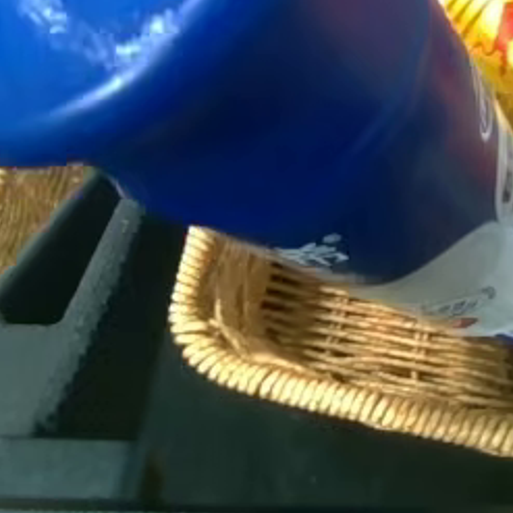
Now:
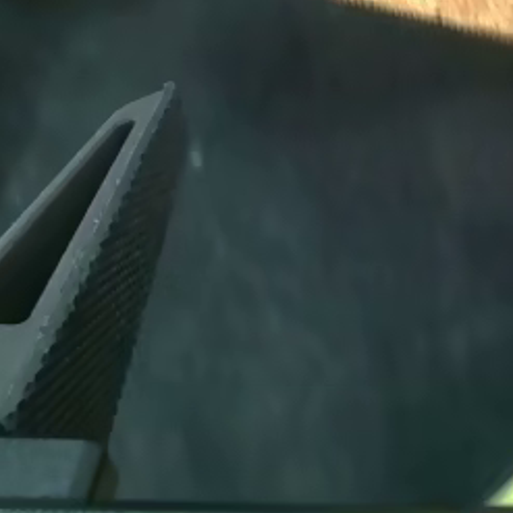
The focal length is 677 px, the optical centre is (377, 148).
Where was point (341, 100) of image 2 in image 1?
out of view
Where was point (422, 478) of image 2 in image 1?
out of view
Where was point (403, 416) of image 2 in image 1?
out of view
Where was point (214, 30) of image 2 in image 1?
[164, 454]
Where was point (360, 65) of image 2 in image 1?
[326, 486]
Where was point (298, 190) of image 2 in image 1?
out of view
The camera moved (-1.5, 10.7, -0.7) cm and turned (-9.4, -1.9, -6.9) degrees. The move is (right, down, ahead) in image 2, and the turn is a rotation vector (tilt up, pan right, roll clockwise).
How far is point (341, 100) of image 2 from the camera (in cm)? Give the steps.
In image 1: out of view, so can't triangulate
Estimated depth ≈ 25.5 cm
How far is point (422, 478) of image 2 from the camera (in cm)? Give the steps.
In image 1: out of view, so can't triangulate
Estimated depth ≈ 22.1 cm
